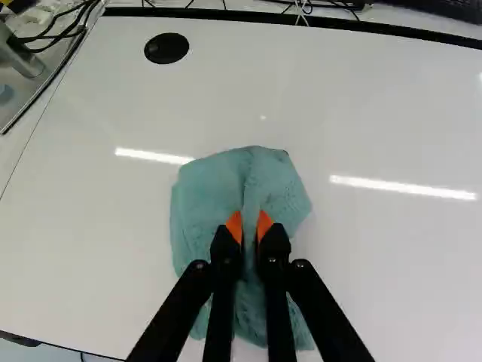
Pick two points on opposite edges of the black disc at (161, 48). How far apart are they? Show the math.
True span ≈ 8.8 cm
Opposite edges: (144, 48), (188, 48)
Apparent span = 188 − 144 = 44 px
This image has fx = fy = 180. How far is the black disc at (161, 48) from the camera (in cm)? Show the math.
Distance from the camera = focal length × true span ÷ apparent span = 180 × 8.8 ÷ 44 = 36.0 cm
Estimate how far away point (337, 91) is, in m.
0.317
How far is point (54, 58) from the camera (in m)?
0.391
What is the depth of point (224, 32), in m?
0.365
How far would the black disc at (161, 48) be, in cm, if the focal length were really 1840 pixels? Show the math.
Distance from the camera = focal length × true span ÷ apparent span = 1840 × 8.8 ÷ 44 = 368.0 cm
